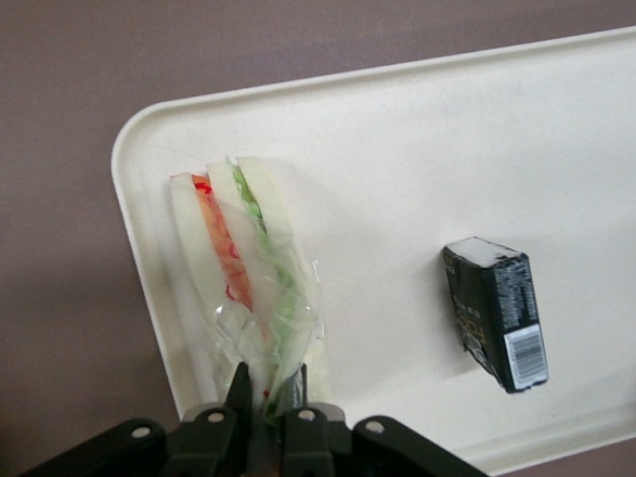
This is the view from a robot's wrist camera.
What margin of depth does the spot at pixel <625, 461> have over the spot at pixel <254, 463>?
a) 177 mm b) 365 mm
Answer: a)
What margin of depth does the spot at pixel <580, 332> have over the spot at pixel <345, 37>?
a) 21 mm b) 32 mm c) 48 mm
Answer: c)
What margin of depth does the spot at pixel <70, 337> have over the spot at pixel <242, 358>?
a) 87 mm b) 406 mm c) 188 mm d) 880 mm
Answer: a)
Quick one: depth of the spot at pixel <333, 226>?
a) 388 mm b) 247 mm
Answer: b)
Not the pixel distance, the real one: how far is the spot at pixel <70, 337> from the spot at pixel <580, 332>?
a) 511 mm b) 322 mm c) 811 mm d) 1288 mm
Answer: b)
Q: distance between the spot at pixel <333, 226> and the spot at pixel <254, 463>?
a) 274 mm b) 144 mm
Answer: b)
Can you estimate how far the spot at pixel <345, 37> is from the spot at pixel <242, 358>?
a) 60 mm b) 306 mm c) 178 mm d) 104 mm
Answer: c)
